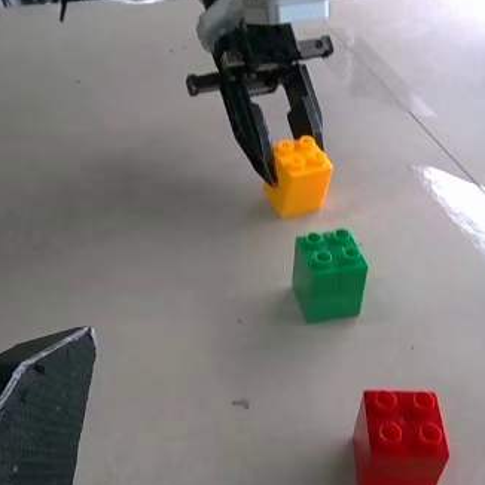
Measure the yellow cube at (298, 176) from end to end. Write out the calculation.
Real size ≈ 5.1 cm
Endpoints: (288, 215), (309, 138)
Size in the image = √((309 - 288)² + (215 - 138)²) = 80 px
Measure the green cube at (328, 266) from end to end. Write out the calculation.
Real size ≈ 4.5 cm
Endpoints: (323, 234), (336, 317)
Size in the image = √((336 - 323)² + (317 - 234)²) = 84 px
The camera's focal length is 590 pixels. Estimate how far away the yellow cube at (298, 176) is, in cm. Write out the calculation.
Distance from the camera = focal length × real size / size in the image = 590 × 5.1 / 80 = 37.6 cm
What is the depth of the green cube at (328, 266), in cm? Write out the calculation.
Distance from the camera = focal length × real size / size in the image = 590 × 4.5 / 84 = 31.6 cm
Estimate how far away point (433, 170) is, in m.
0.42
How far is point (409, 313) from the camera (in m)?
0.32
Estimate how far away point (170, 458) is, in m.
0.26
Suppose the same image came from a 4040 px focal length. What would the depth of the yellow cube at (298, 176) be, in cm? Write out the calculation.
Distance from the camera = focal length × real size / size in the image = 4040 × 5.1 / 80 = 257.6 cm
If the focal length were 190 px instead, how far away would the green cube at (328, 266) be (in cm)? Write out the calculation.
Distance from the camera = focal length × real size / size in the image = 190 × 4.5 / 84 = 10.2 cm
